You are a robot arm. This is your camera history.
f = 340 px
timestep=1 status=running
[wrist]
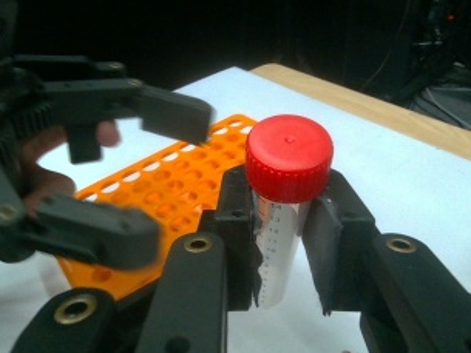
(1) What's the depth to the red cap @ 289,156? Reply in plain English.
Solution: I'd say 6.4 cm.
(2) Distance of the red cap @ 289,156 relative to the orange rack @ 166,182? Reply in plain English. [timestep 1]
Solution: Approximately 26.8 cm.
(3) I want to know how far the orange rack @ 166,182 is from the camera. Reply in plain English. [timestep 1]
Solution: Roughly 32.1 cm from the viewpoint.
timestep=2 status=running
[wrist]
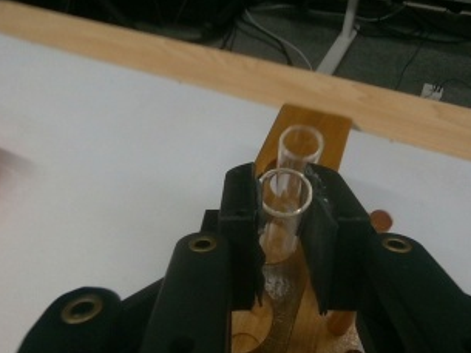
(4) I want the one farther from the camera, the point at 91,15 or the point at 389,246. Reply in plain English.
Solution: The point at 91,15, I'd say.
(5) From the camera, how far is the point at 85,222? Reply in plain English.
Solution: Depth: 23.0 cm.
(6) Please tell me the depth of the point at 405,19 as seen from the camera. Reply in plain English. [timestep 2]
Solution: I'd estimate 166.4 cm.
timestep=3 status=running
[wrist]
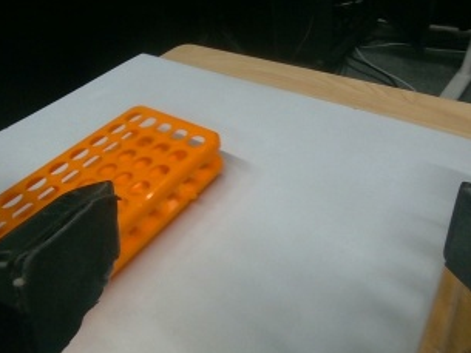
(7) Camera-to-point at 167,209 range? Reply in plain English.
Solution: It's roughly 28.9 cm from the lens.
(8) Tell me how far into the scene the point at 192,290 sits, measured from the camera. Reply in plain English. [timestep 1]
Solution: Around 5.5 cm.
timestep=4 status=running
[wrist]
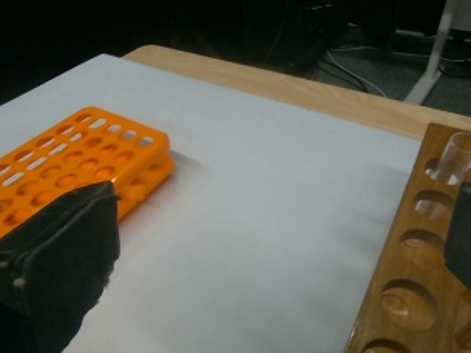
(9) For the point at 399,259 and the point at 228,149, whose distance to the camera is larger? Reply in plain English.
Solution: The point at 228,149 sits farther back.
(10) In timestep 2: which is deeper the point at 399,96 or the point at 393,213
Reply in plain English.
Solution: The point at 399,96 sits farther back.
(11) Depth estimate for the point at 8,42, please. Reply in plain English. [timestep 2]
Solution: 39.2 cm or so.
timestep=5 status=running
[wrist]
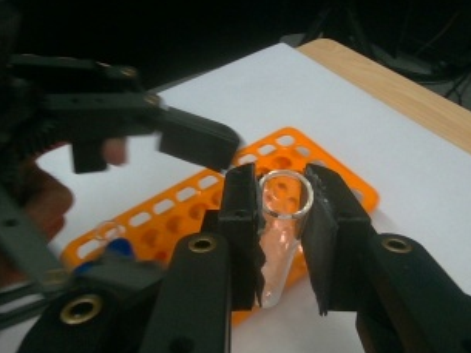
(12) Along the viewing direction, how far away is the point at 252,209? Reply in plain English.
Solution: Depth: 7.8 cm.
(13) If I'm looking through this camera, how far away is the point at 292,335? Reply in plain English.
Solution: Approximately 25.7 cm.
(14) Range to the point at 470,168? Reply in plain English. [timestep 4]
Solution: It's 17.1 cm away.
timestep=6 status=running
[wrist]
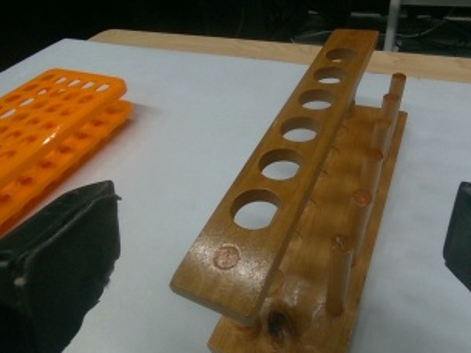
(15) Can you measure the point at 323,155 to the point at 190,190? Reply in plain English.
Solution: About 14.4 cm, straight-line.
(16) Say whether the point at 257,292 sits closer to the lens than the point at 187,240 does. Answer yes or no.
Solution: Yes.
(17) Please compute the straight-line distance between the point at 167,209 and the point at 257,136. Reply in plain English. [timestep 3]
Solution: I'd say 14.0 cm.
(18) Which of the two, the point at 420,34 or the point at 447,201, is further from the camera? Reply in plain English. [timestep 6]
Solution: I think the point at 420,34.
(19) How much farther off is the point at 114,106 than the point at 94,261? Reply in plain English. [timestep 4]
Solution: by 37.9 cm
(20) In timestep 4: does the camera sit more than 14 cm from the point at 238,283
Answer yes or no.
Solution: Yes.
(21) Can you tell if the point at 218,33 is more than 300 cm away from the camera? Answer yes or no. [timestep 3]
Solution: No.
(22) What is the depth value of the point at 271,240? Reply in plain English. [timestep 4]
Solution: 26.9 cm, roughly.
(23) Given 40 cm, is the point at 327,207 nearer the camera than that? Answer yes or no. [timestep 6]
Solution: Yes.
